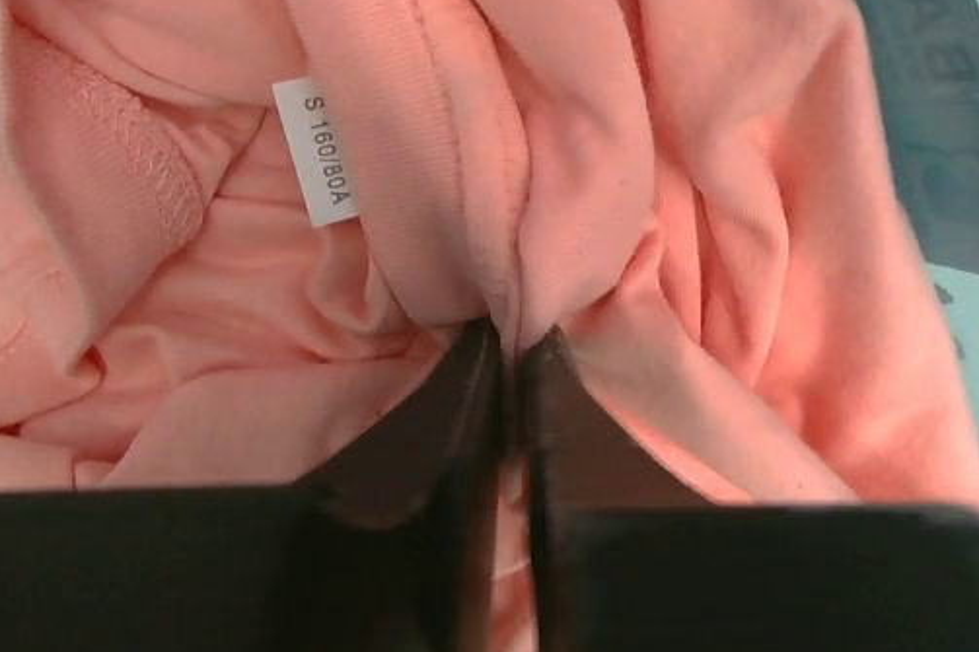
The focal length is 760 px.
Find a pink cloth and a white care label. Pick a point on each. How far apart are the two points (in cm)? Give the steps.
Pink cloth: at (565, 8), depth ≈ 12.4 cm
White care label: at (300, 96), depth ≈ 12.7 cm
Difference in the image plane ≈ 4.7 cm
Depth difference = 12.7 − 12.4 = 0.3 cm
Straight-line distance = √(difference in the image plane² + depth difference²) = √(4.7² + 0.3²) = 4.7 cm
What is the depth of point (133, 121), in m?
0.127
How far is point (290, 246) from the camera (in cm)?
13.8
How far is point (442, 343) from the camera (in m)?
0.135
